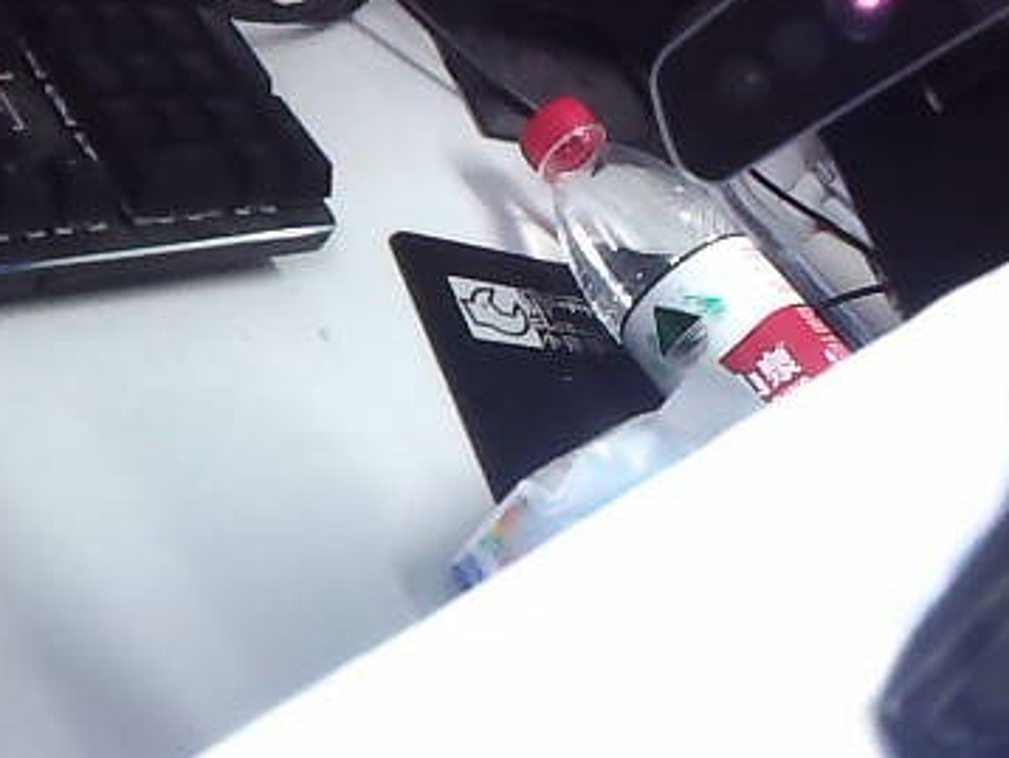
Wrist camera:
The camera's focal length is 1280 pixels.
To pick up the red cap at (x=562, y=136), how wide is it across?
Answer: 3.0 centimeters
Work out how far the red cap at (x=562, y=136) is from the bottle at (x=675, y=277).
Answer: 8.0 centimeters
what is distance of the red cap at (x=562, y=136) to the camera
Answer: 50.2 centimeters
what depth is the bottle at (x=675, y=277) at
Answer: 46.8 centimeters
